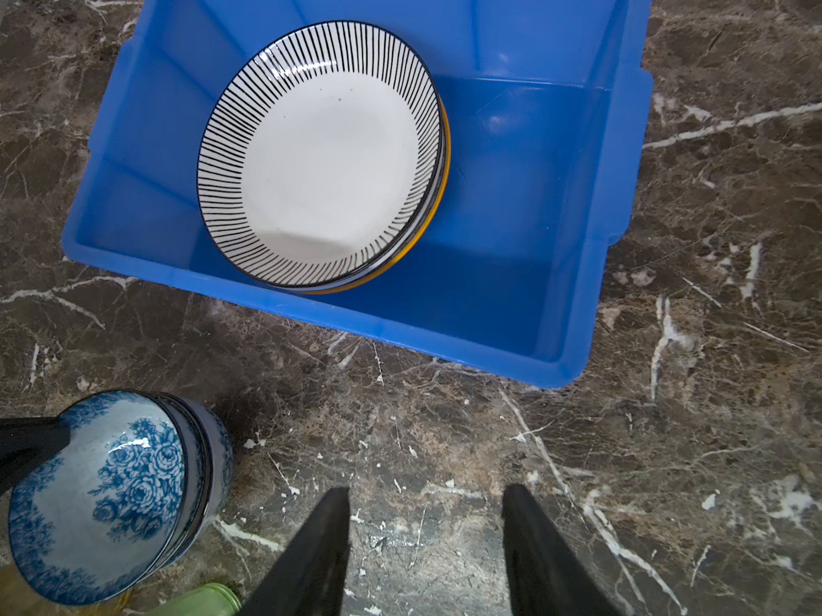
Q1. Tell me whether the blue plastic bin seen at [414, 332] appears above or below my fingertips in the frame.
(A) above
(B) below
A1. A

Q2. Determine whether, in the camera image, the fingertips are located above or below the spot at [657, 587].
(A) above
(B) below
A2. A

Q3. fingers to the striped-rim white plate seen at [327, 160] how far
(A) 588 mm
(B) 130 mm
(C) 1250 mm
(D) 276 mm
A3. D

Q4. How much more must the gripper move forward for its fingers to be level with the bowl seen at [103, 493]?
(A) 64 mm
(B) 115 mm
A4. B

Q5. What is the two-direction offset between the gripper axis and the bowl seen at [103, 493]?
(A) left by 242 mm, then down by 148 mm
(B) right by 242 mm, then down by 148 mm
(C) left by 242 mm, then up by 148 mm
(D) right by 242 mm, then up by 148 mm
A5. A

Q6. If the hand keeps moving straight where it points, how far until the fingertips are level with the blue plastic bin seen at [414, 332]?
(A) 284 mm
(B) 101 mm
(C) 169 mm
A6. B

